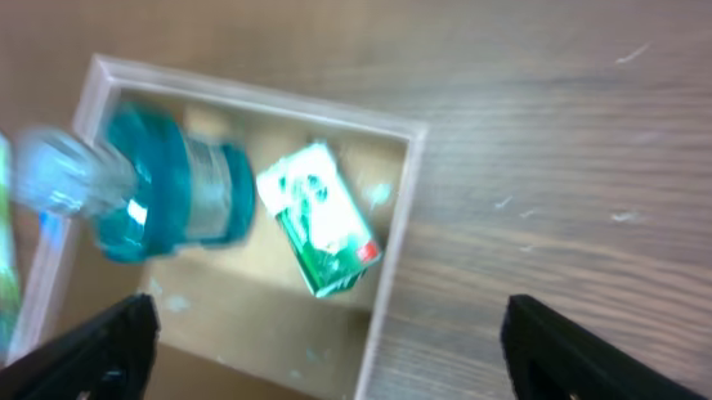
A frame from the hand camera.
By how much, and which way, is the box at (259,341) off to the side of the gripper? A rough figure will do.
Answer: left 5 centimeters
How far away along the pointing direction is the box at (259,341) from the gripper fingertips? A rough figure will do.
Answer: about 16 centimeters
